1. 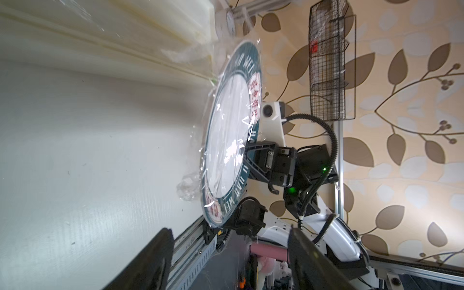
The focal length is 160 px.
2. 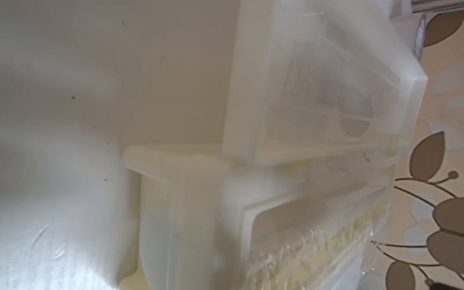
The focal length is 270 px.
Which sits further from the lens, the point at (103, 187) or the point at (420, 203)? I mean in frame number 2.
My answer is the point at (420, 203).
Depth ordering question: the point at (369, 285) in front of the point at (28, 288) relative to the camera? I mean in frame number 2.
no
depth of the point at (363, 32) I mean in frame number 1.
Approximately 59.4cm.
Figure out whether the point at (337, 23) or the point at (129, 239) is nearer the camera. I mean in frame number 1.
That's the point at (129, 239).
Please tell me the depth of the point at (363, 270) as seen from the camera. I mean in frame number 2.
Looks like 73.3cm.
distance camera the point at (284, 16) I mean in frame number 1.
The camera is 69.1cm from the point at (284, 16).
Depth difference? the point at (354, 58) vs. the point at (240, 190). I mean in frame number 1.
By about 36.8cm.
